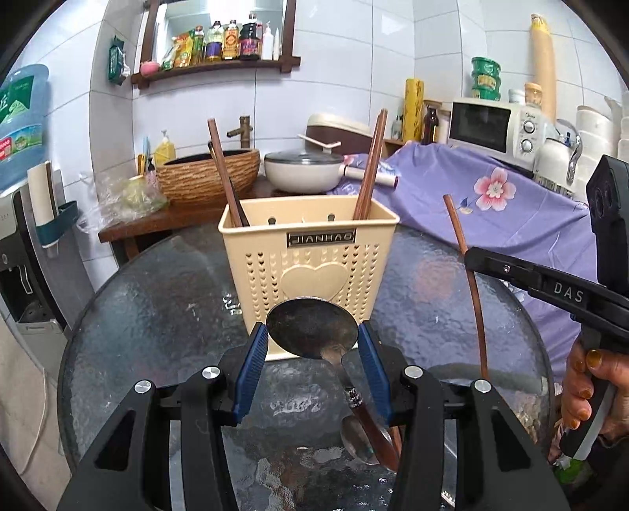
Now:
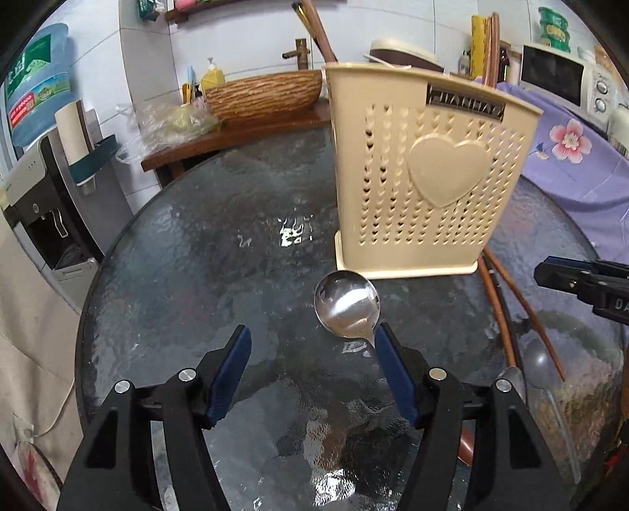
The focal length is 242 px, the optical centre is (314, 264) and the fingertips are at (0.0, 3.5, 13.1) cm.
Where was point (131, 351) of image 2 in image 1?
[105, 407]
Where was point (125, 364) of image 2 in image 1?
[100, 416]
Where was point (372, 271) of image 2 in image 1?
[275, 354]
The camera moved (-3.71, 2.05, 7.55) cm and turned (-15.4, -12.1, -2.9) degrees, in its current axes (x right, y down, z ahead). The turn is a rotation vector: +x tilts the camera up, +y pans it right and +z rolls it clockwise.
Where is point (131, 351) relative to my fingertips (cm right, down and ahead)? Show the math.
Same point in image 1: (105, 407)
Lens distortion: too large to triangulate
Estimated depth ~ 15.5 cm
Right of the camera ~ -15.9 cm
Down from the camera ~ 7.6 cm
From the fingertips = (right, down, depth) - fingertips = (-15.9, 7.6, 15.5) - (0.0, 3.5, 13.1) = (-15.9, 4.1, 2.4) cm
Between the fingers? no
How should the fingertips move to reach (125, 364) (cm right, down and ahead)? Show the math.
Same point in image 1: (100, 416)
Lens distortion: too large to triangulate
Estimated depth ~ 14.6 cm
Right of the camera ~ -16.2 cm
Down from the camera ~ 8.5 cm
From the fingertips = (right, down, depth) - fingertips = (-16.2, 8.5, 14.6) - (0.0, 3.5, 13.1) = (-16.2, 5.0, 1.5) cm
Between the fingers? no
